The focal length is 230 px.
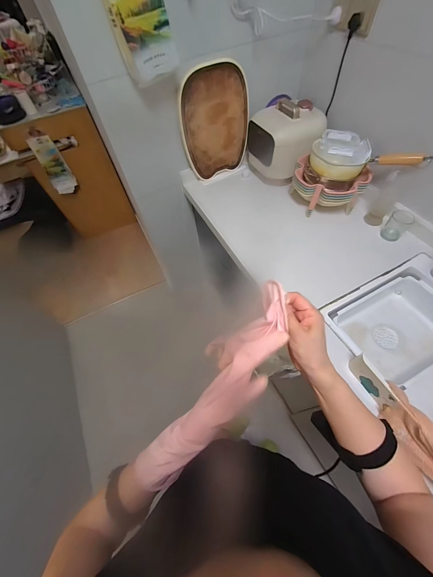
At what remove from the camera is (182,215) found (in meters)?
1.206

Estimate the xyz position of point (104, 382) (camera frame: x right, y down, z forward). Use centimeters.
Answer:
(-88.6, 75.0, 185.8)

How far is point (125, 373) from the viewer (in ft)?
6.510

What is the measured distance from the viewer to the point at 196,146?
92.7 cm

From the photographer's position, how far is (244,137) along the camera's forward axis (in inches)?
39.29

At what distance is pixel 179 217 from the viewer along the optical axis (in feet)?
3.974

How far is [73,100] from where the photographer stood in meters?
1.409

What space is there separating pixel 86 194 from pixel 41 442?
1.667 metres

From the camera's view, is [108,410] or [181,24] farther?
[108,410]

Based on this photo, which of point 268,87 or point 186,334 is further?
point 186,334

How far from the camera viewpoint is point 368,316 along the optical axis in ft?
2.629

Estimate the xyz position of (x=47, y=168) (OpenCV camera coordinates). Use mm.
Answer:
(-1050, -744, 1455)

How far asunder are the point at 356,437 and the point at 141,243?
78.72 inches

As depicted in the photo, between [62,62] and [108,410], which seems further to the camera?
[108,410]

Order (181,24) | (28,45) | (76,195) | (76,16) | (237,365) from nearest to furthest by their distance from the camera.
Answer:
(237,365)
(76,16)
(181,24)
(28,45)
(76,195)

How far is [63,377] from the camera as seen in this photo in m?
1.579

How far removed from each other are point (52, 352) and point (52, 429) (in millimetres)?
471

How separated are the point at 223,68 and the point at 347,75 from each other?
1.411ft

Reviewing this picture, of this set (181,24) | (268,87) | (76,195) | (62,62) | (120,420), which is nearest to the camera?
(181,24)

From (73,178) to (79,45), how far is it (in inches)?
43.71

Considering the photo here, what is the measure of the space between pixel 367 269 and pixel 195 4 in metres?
0.997

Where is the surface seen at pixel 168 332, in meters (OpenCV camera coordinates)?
(-0.459, 0.423, 2.263)

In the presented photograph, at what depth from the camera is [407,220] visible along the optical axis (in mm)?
745
